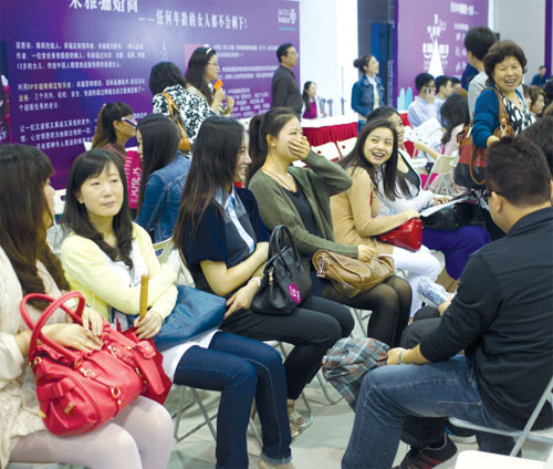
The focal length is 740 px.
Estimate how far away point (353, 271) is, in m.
3.09
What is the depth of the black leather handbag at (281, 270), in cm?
269.5
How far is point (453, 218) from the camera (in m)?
4.04
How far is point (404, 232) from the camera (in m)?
3.62
